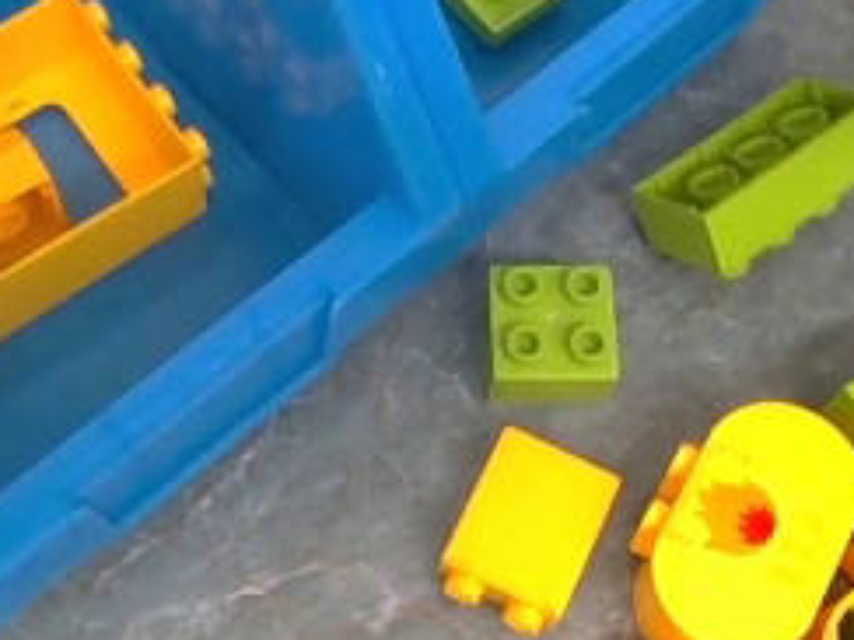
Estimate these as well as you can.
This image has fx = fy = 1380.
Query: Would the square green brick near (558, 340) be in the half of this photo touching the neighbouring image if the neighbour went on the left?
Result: no
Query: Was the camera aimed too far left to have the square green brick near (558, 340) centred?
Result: yes
